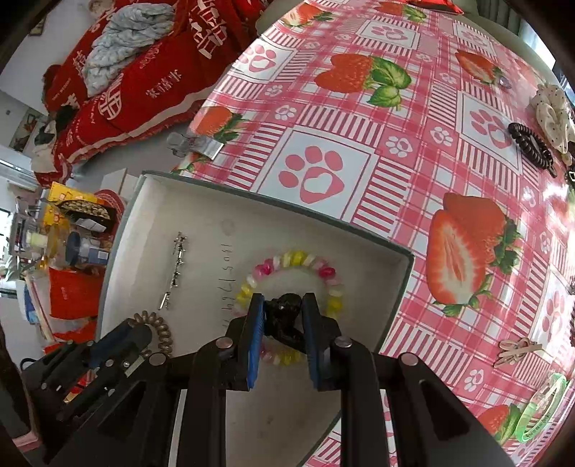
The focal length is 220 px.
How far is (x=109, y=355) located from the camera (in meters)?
0.107

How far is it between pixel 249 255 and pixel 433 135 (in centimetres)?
16.6

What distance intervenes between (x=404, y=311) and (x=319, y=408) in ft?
0.267

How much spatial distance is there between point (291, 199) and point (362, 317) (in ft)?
0.290

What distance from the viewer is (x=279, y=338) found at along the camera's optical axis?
121 mm

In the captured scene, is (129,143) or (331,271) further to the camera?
(129,143)

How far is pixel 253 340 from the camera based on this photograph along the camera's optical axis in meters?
0.084

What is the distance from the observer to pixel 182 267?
16.1 centimetres

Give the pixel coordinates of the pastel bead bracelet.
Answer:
(288,259)

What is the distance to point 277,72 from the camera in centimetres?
18.1

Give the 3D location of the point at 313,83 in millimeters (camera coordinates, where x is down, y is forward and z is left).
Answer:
(-150, 163, -29)

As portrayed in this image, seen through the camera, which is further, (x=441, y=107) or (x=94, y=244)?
(x=94, y=244)

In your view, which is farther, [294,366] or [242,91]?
[242,91]

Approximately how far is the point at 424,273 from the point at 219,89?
0.820ft

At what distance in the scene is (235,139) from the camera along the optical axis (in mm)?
179

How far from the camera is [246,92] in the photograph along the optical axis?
0.188 m

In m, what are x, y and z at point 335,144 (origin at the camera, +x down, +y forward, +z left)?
(-0.073, 0.146, -0.039)

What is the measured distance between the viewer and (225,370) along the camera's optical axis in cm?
7.0
